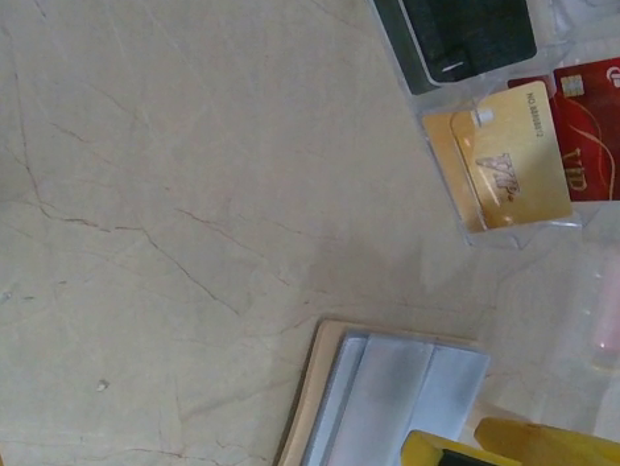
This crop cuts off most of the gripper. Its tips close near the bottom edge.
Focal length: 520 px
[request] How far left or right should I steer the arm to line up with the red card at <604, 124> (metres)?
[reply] My estimate is 0.166 metres right.
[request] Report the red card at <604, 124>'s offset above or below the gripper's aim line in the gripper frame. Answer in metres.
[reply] It's 0.025 metres up.
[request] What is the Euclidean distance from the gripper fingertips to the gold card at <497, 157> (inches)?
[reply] My estimate: 8.8 inches.
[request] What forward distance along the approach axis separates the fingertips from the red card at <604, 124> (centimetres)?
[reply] 18.0 centimetres.
